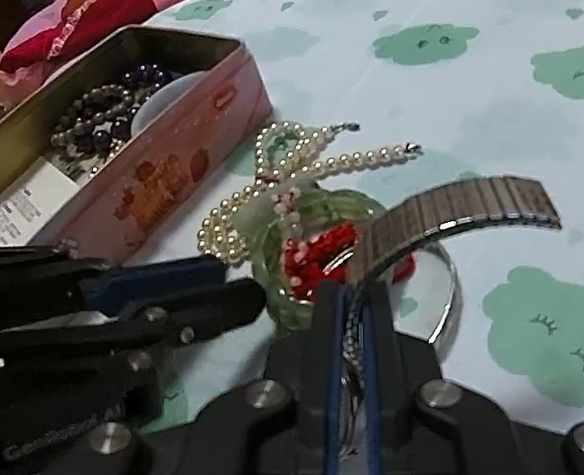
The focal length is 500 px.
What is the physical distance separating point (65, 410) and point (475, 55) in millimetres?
258

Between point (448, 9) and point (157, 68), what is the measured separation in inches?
8.40

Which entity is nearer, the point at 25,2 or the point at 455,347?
the point at 455,347

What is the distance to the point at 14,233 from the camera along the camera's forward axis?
287 millimetres

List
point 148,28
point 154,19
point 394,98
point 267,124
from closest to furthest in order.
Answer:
point 394,98 < point 267,124 < point 148,28 < point 154,19

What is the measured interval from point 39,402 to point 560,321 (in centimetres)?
15.7

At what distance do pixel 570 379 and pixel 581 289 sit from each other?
3.5cm

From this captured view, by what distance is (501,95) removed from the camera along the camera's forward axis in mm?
228

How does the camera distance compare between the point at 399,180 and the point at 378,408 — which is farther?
the point at 399,180

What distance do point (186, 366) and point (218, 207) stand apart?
83mm

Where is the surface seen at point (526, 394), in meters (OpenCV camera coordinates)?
(0.072, 0.052, 0.140)

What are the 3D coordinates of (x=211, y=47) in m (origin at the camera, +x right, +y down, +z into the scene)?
(-0.052, -0.115, 0.291)

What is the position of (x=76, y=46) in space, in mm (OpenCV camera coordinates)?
(-438, -360, 877)

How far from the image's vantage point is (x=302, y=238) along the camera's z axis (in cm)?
19.9

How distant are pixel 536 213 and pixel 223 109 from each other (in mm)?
202

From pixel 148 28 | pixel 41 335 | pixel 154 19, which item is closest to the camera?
pixel 41 335

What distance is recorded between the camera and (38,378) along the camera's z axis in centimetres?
11.3

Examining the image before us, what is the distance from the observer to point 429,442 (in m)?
0.07

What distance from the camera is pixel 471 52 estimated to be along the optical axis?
256 millimetres

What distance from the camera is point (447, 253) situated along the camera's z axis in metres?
0.19

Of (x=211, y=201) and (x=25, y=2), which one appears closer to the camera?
(x=211, y=201)

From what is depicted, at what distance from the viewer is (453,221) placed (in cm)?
9.6

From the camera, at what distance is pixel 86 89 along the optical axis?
0.34 m
